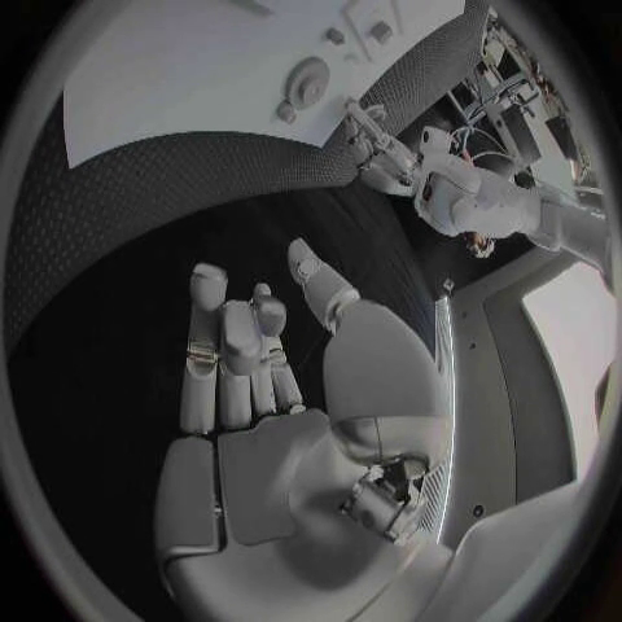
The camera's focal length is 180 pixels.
The spot at pixel (163, 215) is at a depth of 17.8 cm.
From the lens, the spot at pixel (301, 163) is about 33.6 cm away.
Comparing the spot at pixel (204, 169) with the spot at pixel (340, 136), the nearer to the camera is the spot at pixel (204, 169).
The distance between the lens and the spot at pixel (157, 220) is 17.4 cm.
The distance between the camera and the spot at pixel (209, 188) comes out to 21.1 cm.
From the lens, the spot at pixel (334, 176) is about 53.9 cm away.
